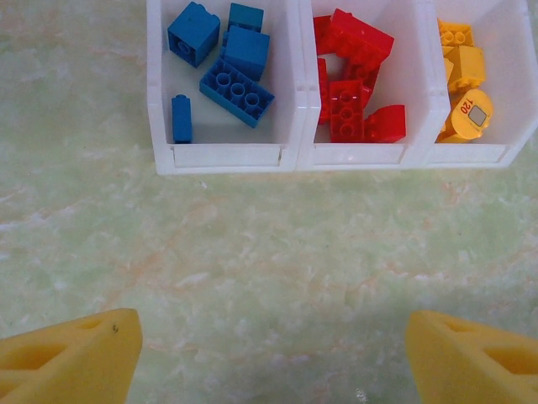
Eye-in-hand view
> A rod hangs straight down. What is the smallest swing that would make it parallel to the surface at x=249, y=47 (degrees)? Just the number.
89
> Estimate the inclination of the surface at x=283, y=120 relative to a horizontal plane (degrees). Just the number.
89
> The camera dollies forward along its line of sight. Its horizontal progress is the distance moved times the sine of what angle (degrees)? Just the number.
15
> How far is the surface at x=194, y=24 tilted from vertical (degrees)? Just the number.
89
